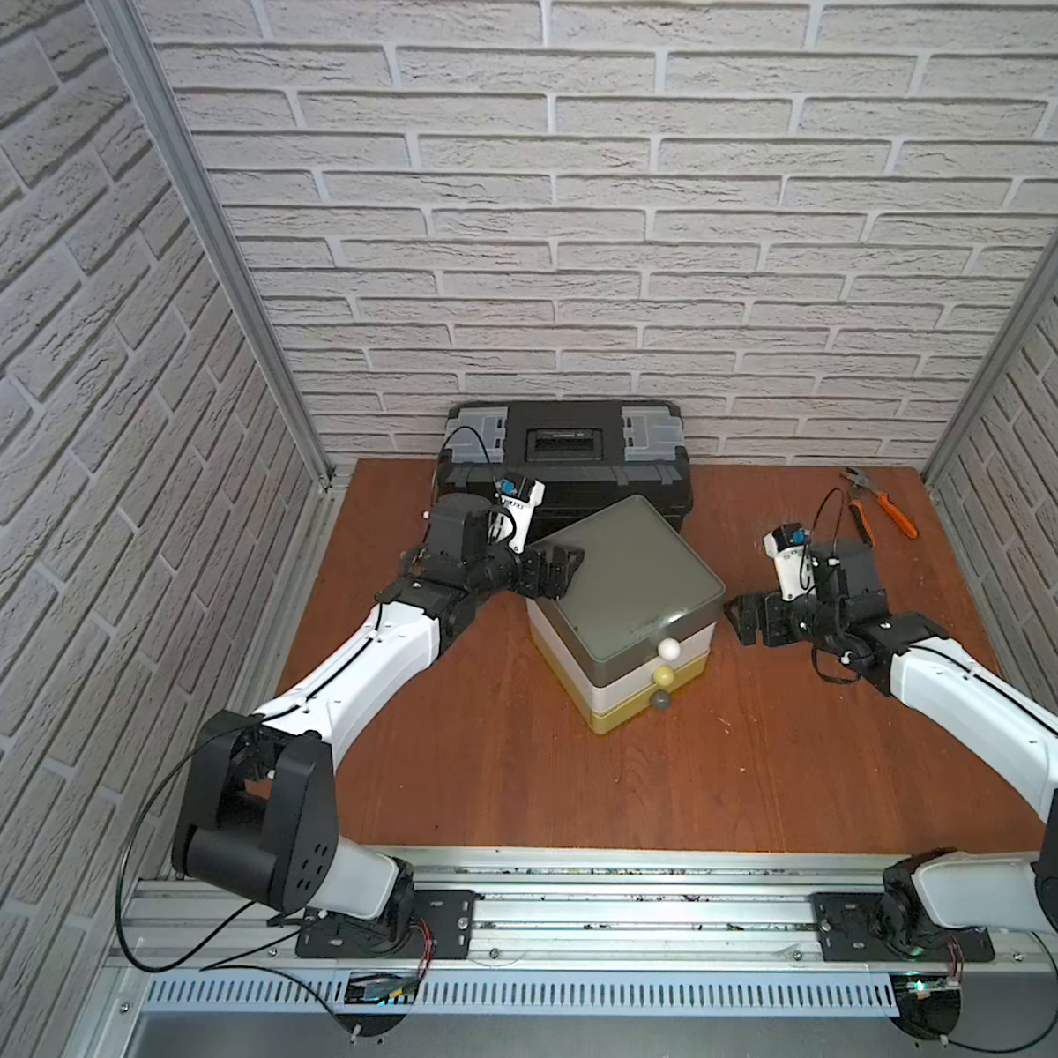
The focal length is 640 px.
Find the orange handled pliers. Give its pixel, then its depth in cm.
(856, 496), 119.7 cm
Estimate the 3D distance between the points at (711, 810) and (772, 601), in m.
0.30
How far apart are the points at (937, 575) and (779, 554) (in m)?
0.46
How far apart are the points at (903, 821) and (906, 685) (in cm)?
37.1
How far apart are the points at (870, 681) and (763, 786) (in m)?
0.30
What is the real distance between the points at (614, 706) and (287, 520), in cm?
69.7
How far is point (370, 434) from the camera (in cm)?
120.7
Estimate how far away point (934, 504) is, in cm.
125.8
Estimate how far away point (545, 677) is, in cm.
96.5
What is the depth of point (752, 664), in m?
0.98
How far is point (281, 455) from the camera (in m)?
1.13
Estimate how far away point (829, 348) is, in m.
1.06
